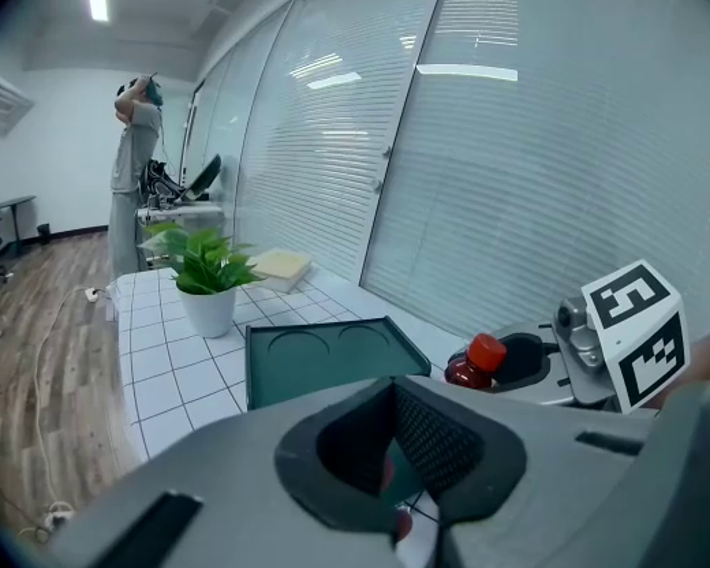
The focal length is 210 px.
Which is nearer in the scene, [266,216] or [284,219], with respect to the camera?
[284,219]

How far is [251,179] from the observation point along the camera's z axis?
1.045 m

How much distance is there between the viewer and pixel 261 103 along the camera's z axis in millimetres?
916

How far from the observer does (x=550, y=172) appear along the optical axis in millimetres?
307

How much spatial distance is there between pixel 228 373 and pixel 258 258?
39.0 cm

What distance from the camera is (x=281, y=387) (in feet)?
0.733

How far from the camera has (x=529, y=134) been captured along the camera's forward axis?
31.3cm

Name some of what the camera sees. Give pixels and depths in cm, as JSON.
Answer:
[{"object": "pale book", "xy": [281, 265], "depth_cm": 59.3}]

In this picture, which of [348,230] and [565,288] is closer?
[565,288]

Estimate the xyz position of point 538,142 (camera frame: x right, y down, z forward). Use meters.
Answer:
(0.416, -0.336, 0.305)

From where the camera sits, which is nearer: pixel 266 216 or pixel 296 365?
pixel 296 365

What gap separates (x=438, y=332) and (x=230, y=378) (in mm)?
470

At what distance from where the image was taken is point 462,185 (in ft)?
1.466

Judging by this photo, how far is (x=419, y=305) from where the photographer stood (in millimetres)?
587

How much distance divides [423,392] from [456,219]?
504 millimetres

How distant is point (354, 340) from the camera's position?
324 millimetres

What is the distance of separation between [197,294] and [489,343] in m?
0.394

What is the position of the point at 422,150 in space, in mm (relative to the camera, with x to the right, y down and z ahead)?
(178, -372, 488)
